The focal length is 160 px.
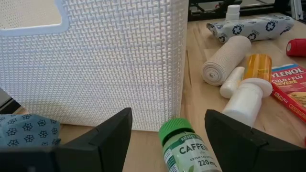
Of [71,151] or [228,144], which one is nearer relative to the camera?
[71,151]

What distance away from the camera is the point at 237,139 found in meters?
0.071

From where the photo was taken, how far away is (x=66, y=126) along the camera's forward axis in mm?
255

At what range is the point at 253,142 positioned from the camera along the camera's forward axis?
6.1cm

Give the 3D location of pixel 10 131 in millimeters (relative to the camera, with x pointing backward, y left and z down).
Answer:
(-175, 164, 51)

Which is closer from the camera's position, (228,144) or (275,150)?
(275,150)

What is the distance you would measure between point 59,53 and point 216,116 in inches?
6.25

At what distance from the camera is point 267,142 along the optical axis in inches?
2.41

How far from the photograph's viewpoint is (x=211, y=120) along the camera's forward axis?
9.5 cm

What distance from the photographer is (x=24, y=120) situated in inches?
7.13

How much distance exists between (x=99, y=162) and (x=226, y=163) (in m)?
0.064

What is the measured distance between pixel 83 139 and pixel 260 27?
51.7 centimetres

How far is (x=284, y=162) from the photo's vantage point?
0.159 feet

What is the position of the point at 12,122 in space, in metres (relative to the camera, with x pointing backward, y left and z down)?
(-0.183, 0.169, 0.041)

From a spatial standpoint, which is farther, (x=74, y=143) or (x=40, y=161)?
(x=74, y=143)

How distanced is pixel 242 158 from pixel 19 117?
233mm

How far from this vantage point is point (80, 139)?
0.206 feet

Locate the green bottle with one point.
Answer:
[186, 145]
